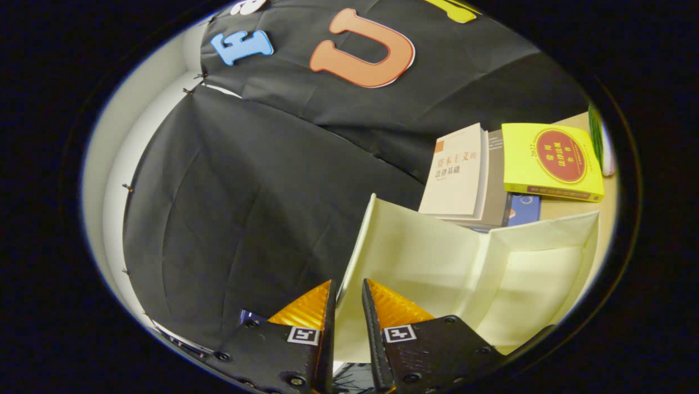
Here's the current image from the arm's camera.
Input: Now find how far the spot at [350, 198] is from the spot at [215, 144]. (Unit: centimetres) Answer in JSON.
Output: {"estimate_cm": 66.1}
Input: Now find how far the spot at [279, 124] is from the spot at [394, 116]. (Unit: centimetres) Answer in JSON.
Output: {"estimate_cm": 45.6}
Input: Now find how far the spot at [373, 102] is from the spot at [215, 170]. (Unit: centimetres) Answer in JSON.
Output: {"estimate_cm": 68.0}
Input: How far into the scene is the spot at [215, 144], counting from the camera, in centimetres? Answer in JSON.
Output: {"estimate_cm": 58.7}
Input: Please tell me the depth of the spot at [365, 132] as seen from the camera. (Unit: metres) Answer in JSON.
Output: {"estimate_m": 0.671}
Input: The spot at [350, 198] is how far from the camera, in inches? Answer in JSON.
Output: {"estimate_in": 28.6}
